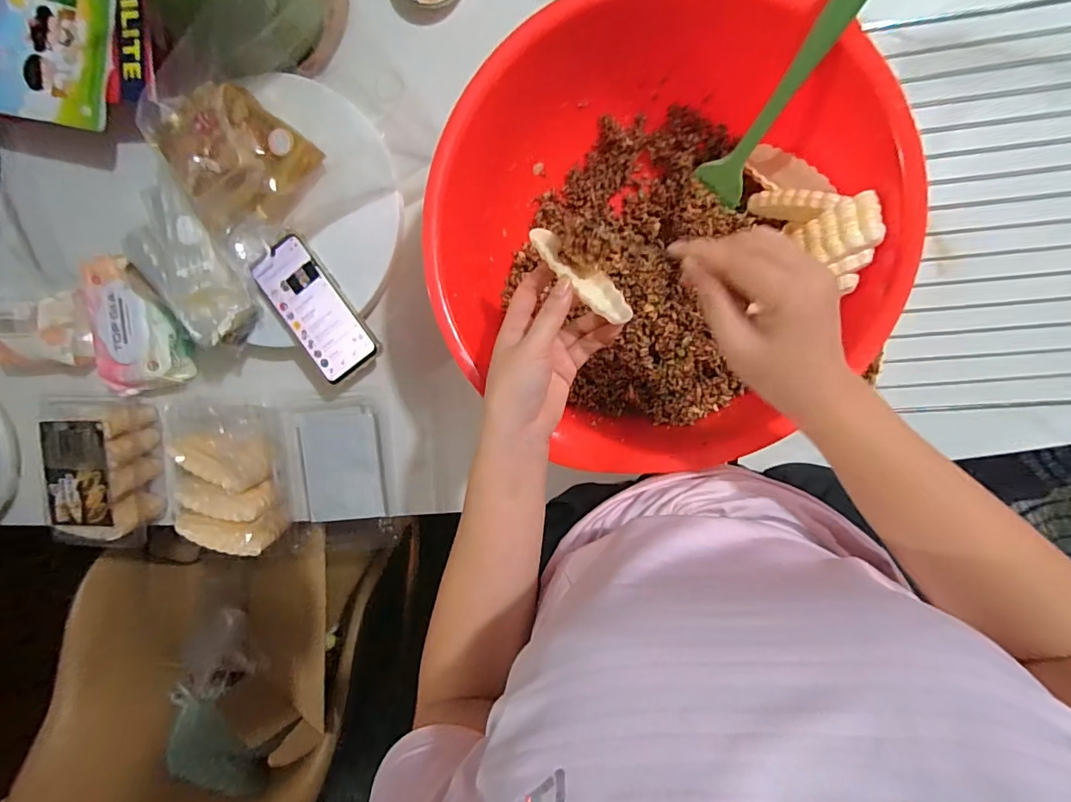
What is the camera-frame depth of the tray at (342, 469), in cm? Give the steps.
Edge pixels: (337, 399), (337, 522)
Actual span across the line of sight ~ 15.7 cm
Apparent span = 522 - 399 = 123 px
Focal length ~ 510 px
Depth = focal length * actual span / apparent span = 510 * 15.7 / 123 = 65.1 cm
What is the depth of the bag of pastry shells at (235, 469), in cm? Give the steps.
Edge pixels: (227, 403), (227, 555)
Actual span across the line of sight ~ 18.7 cm
Apparent span = 555 - 403 = 152 px
Depth = focal length * actual span / apparent span = 510 * 18.7 / 152 = 62.7 cm
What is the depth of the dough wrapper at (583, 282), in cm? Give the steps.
Edge pixels: (533, 228), (627, 322)
Actual span across the line of sight ~ 10.0 cm
Apparent span = sqrt((627 - 533)**2 + (322 - 228)**2) = 133 px
Depth = focal length * actual span / apparent span = 510 * 10.0 / 133 = 38.3 cm
